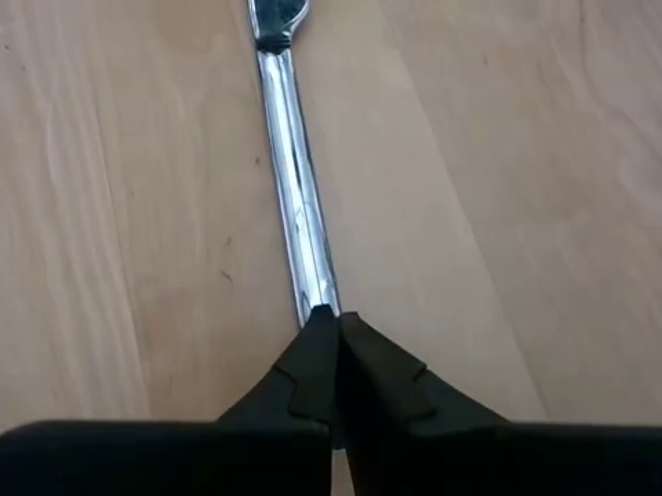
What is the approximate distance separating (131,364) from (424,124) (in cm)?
9.9

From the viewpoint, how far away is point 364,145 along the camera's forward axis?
0.407ft

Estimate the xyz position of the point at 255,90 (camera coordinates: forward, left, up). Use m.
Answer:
(0.125, 0.021, 0.044)

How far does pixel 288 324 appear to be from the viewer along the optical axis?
0.110 m

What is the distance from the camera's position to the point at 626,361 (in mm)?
116

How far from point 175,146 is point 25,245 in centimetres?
4.7

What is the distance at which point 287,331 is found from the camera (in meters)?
0.109

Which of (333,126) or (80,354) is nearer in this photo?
(80,354)

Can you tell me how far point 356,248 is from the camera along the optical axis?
11.7 cm

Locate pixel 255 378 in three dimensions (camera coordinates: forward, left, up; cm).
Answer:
(10.6, 1.8, -3.1)

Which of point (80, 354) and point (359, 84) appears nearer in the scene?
point (80, 354)

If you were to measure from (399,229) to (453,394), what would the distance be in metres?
0.058

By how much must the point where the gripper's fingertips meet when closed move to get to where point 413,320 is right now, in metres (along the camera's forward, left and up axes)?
(0.004, -0.019, 0.001)

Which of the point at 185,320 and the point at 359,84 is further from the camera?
the point at 359,84

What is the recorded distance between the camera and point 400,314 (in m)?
0.114

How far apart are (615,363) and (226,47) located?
133 mm

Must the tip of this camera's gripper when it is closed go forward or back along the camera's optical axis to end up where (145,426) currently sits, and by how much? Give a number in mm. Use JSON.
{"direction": "back", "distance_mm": 76}

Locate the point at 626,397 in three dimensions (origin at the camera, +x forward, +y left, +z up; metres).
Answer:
(0.114, -0.071, -0.036)

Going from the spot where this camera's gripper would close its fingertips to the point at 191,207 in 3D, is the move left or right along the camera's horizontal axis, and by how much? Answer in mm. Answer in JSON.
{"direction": "left", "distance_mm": 38}

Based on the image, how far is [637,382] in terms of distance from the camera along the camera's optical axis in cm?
11.5

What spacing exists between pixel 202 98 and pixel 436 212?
0.072 metres

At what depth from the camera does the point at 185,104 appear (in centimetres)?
12.2

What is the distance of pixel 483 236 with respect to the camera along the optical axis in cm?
12.1

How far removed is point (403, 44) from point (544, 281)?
3.05 inches

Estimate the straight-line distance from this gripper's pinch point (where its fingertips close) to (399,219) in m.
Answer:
0.033
